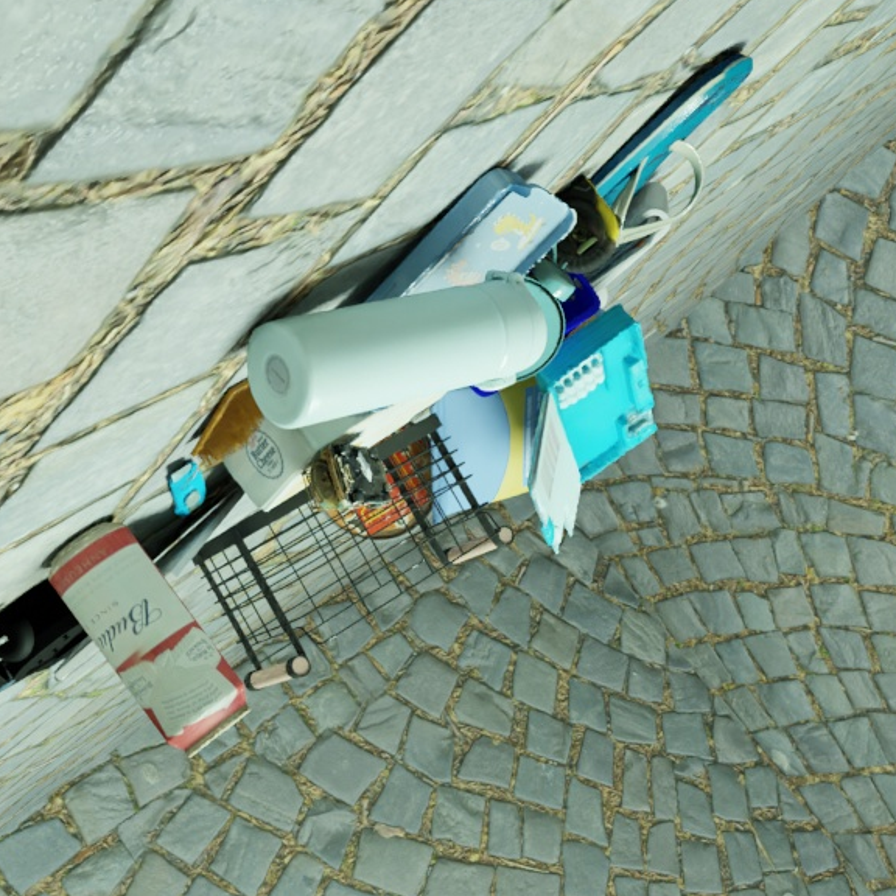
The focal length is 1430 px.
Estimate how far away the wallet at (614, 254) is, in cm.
130.1
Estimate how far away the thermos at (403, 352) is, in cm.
89.7
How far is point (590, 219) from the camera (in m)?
1.086
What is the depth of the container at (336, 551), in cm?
121.7
